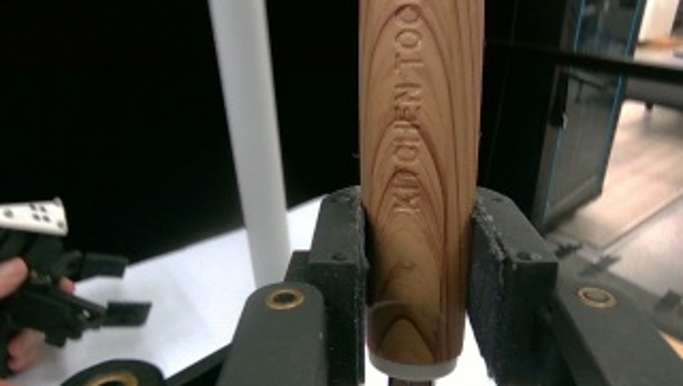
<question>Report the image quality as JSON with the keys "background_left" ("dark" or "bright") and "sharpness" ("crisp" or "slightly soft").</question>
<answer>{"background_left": "dark", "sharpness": "slightly soft"}</answer>
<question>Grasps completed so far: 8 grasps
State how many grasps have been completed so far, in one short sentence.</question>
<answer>So far, 8 grasps have been completed.</answer>
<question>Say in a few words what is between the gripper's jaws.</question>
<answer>a wood-grain handle with raised lettering</answer>
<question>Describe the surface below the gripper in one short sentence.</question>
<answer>It is a plain white surface, like a tabletop.</answer>
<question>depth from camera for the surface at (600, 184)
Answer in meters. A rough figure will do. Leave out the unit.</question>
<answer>2.0</answer>
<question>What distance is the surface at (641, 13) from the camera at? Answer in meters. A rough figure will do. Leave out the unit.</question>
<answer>1.7</answer>
